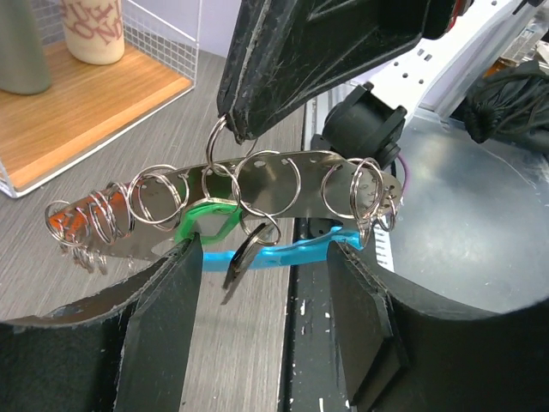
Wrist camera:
Taking depth into account, the spot at (285,35) and the spot at (107,184) are 36.1 centimetres apart.
Of the spot at (250,178) and the spot at (402,61), the one sitting further away is the spot at (402,61).
The Euclidean distance from the spot at (319,202) to the spot at (311,159) measures 1.7 centimetres.
Of the spot at (107,184) and the spot at (311,159), the one sitting further away is the spot at (107,184).
In this image, the depth of the spot at (285,35) is roughly 8.9 centimetres.
From the look of it, the spot at (191,219) is 13.4 centimetres from the camera.
